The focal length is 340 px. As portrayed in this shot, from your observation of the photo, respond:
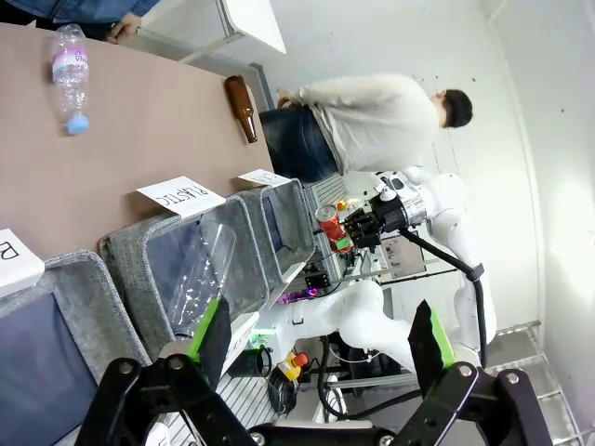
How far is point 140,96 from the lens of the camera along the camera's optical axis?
21.78 inches

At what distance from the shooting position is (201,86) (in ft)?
2.48

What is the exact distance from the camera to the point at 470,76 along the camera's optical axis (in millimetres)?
2727

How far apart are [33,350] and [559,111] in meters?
3.01

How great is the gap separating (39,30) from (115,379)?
541mm

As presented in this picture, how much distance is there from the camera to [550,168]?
234.1 cm

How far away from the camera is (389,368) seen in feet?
9.19

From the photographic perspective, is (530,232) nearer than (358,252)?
No

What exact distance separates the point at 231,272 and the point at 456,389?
622 mm

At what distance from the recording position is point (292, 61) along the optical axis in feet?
10.92

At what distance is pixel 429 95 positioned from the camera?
2.93m

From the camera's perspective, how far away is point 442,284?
3085 millimetres

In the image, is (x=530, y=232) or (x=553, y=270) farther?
(x=530, y=232)

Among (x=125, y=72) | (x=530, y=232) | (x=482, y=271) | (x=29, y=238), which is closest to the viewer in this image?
(x=29, y=238)

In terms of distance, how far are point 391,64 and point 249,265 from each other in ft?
9.88

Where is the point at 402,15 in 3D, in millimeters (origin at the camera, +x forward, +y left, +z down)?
(2727, -1019, -2074)

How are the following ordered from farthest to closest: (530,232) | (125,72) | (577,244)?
(530,232) > (577,244) > (125,72)

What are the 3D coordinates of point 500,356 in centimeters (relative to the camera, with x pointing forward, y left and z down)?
(311.1, -227.2, 143.7)

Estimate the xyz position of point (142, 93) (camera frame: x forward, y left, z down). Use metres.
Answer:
(0.558, 0.293, -0.255)

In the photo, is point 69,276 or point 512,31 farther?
point 512,31

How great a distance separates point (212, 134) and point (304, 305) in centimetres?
53.9

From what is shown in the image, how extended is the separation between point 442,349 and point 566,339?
358.3 centimetres

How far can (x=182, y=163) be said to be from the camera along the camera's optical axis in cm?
64.4
